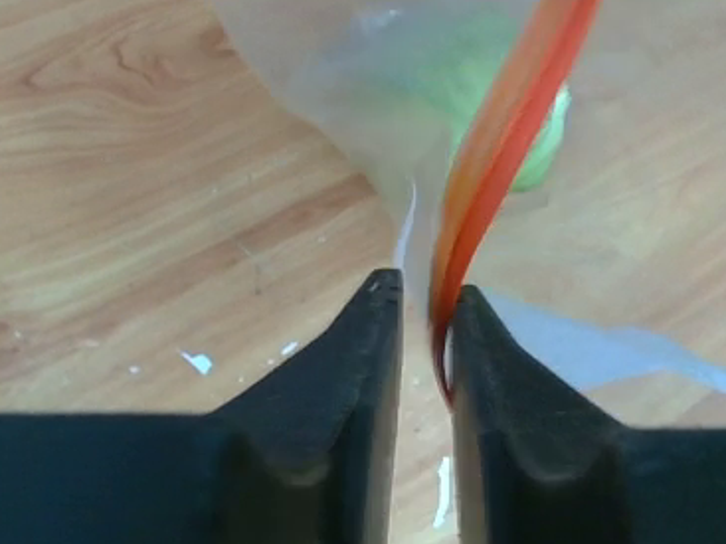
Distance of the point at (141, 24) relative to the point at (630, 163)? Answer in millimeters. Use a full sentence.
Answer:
The segment joining the point at (630, 163) and the point at (141, 24) has a length of 272 mm.
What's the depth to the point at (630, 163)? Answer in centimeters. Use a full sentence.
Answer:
The z-distance from the camera to the point at (630, 163) is 43.0 cm.
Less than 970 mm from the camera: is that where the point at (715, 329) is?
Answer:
yes
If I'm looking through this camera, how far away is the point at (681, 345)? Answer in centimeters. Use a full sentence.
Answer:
The distance between the lens and the point at (681, 345) is 43.5 cm.
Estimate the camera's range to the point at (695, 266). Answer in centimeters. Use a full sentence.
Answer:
The point at (695, 266) is at a depth of 43.9 cm.
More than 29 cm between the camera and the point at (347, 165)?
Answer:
yes
